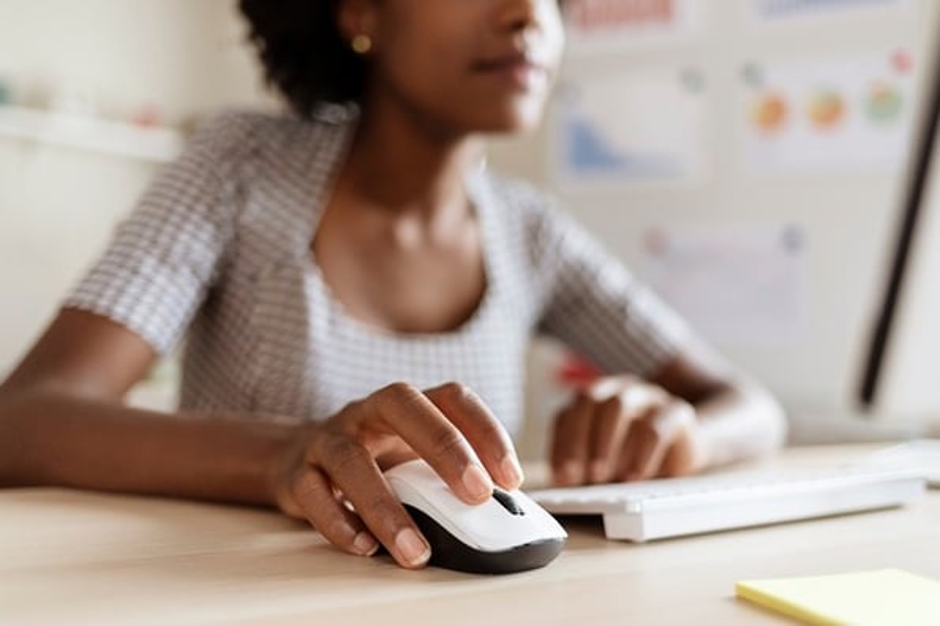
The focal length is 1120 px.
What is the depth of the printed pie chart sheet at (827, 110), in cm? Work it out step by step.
Endpoints: (741, 110), (910, 110)
Actual size: about 25.5 cm
Size in pixels = 910 - 741 = 169 px
Depth = focal length * actual size / size in pixels = 1120 * 25.5 / 169 = 169.0 cm
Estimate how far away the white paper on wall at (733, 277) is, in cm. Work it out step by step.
Endpoints: (645, 277), (803, 277)
Actual size: about 25.4 cm
Size in pixels = 803 - 645 = 158 px
Depth = focal length * actual size / size in pixels = 1120 * 25.4 / 158 = 180.1 cm
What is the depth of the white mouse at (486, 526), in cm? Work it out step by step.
Endpoints: (386, 480), (568, 536)
Actual size: about 9.4 cm
Size in pixels = sqrt((568 - 386)^2 + (536 - 480)^2) = 190 px
Depth = focal length * actual size / size in pixels = 1120 * 9.4 / 190 = 55.4 cm
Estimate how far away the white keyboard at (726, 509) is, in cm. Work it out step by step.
Endpoints: (554, 514), (926, 479)
Actual size: about 23.2 cm
Size in pixels = sqrt((926 - 554)^2 + (514 - 479)^2) = 374 px
Depth = focal length * actual size / size in pixels = 1120 * 23.2 / 374 = 69.5 cm
